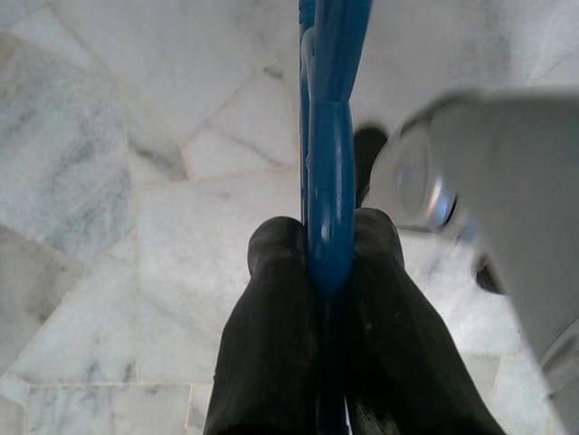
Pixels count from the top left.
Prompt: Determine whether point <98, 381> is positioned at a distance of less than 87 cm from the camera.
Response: Yep

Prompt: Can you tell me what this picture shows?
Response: Two dark gripper fingers hold a glossy blue object above a pale marble-like tiled floor, with a blurry grey-white object off to the right.

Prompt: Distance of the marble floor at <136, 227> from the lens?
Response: Somewhere near 62.5 cm.

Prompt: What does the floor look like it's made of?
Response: It seems to be made of marble or similar stone tiles.

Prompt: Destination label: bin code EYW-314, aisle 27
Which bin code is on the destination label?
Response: EYW-314

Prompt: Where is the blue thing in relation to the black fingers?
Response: The blue thing is between the two black fingers.

